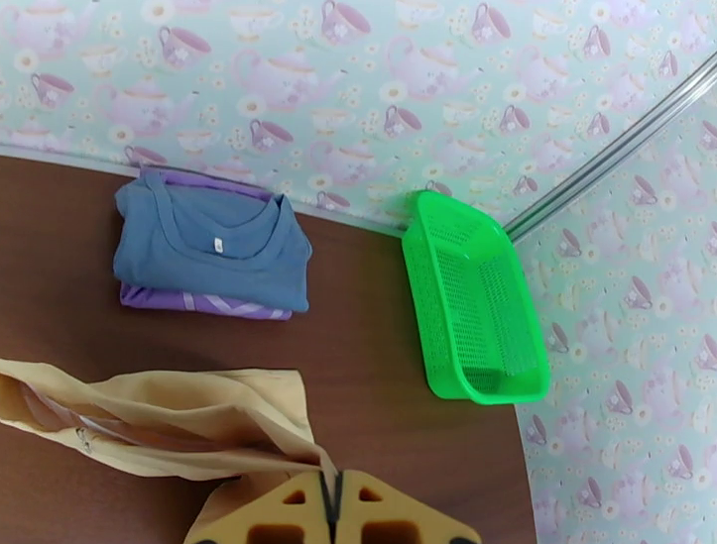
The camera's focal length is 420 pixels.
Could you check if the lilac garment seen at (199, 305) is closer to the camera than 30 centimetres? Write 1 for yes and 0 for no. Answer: 0
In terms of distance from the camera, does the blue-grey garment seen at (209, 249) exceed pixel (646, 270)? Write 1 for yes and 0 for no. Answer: 0
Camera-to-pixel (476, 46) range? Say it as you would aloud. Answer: Forty-seven centimetres
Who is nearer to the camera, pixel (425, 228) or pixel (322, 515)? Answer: Pixel (322, 515)
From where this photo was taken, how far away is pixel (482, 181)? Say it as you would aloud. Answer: Seventy-two centimetres
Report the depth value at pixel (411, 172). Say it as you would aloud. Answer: Sixty-seven centimetres
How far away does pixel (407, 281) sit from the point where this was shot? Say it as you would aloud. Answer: Seventy-one centimetres
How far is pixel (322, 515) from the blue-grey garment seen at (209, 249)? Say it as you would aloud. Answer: Forty-four centimetres
